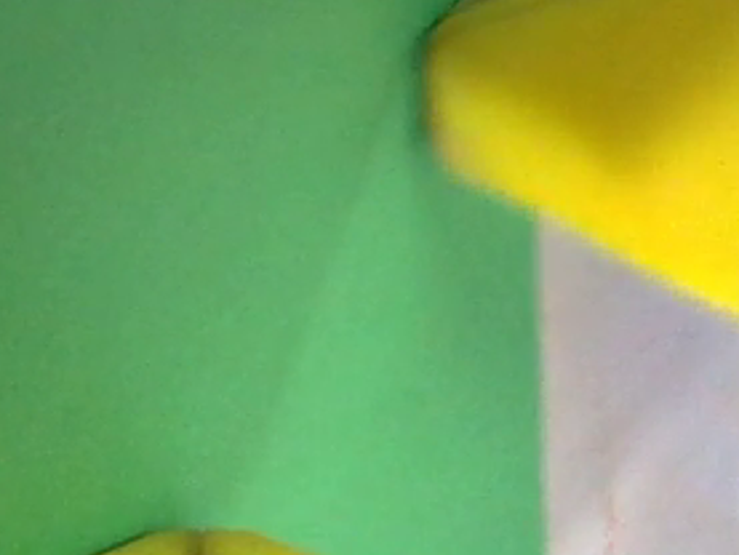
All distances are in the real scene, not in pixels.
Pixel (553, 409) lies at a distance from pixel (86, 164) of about 97 millimetres.
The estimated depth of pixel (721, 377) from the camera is 219 millimetres.
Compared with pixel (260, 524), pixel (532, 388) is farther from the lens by 43 millimetres.
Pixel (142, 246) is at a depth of 81 millimetres.
